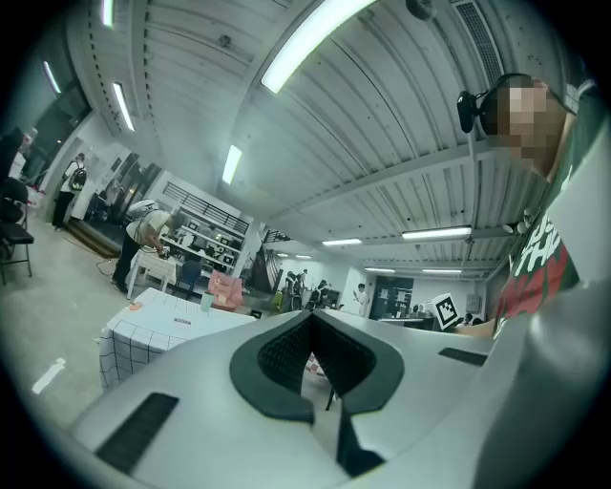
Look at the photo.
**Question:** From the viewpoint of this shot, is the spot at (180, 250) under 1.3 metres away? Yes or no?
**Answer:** no

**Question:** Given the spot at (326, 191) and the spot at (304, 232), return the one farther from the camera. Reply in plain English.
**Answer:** The spot at (304, 232) is deeper.

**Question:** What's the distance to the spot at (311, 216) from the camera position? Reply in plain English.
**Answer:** Looks like 3.8 metres.

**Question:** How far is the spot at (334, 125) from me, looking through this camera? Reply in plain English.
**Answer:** It's about 1.4 metres away.

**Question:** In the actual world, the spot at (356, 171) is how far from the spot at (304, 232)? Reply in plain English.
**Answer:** I get 3.3 metres.

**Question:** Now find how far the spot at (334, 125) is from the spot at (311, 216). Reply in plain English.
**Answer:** Roughly 2.5 metres in a straight line.

